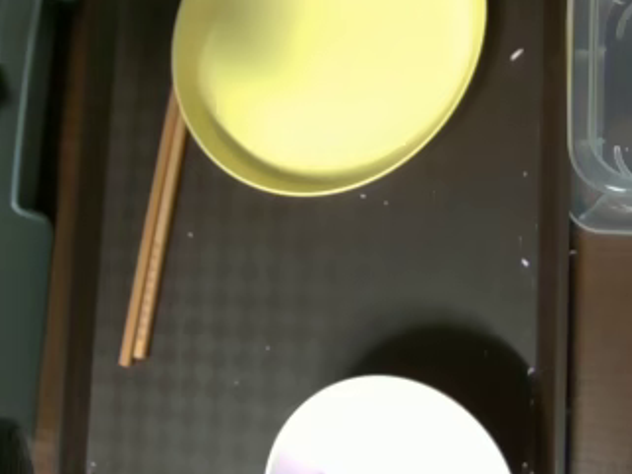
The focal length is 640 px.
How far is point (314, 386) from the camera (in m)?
0.352
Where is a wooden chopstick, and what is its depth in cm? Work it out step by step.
Location: (138, 325)
Edges: (131, 364), (179, 112)
Apparent size = √((179 - 131)² + (364 - 112)²) = 257 px
Actual size ≈ 15.8 cm
Distance = focal length · actual size / apparent size = 640 · 15.8 / 257 = 39.3 cm
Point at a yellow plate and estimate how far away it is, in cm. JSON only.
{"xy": [331, 18], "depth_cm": 36.5}
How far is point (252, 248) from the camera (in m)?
0.373
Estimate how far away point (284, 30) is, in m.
0.375
